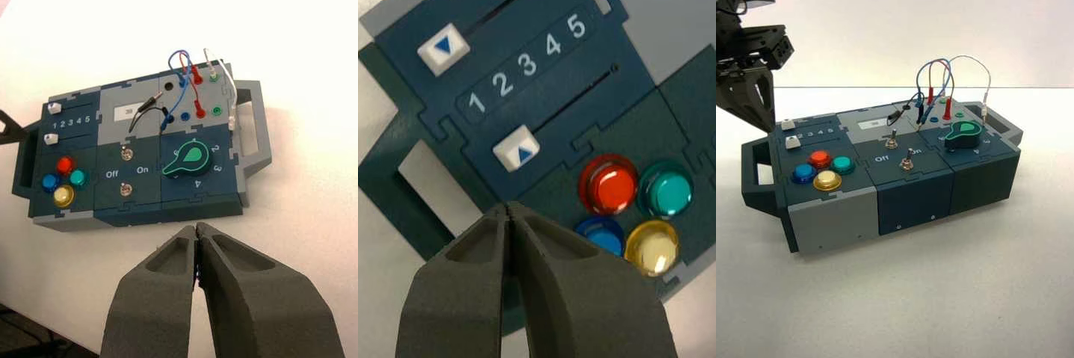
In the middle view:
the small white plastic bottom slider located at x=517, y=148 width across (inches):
0.8
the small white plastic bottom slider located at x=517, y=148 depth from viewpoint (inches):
6.5
